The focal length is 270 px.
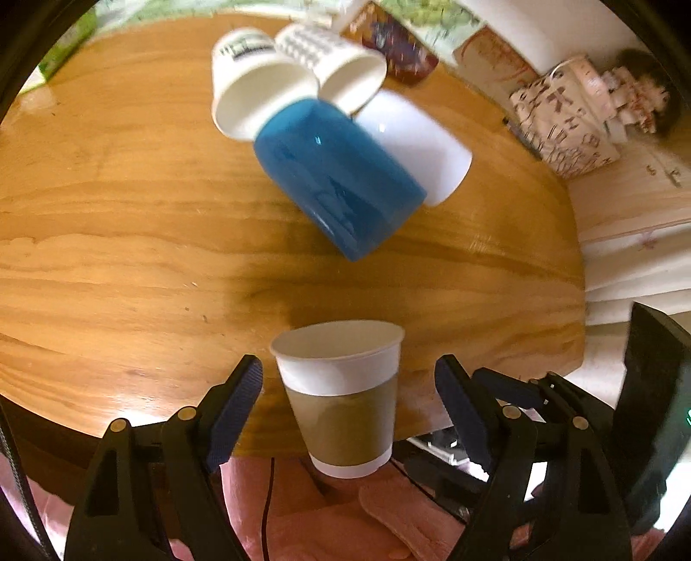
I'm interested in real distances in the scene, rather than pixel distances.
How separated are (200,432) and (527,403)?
0.184 m

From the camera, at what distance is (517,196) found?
296 millimetres

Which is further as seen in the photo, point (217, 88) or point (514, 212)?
point (514, 212)

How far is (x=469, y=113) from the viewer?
0.281m

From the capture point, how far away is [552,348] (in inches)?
12.10

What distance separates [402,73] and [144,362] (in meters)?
0.346

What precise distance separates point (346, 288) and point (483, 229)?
17.4cm

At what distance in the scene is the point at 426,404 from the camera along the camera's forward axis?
0.672 ft

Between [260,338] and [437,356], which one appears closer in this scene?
[260,338]

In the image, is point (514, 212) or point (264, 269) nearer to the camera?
point (264, 269)

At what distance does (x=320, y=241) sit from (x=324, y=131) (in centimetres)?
7.5

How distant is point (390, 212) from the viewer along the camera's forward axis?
13.8cm

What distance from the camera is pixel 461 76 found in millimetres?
298

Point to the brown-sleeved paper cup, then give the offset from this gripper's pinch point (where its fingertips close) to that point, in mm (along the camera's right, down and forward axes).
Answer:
(341, 397), offset (-2, 9, -31)

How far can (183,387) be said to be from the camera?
5.38 inches

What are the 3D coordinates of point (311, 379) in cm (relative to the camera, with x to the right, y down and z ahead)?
(-1.4, 3.6, 10.0)

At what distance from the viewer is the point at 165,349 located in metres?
0.135

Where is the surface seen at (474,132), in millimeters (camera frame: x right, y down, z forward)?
(169, -207, 277)
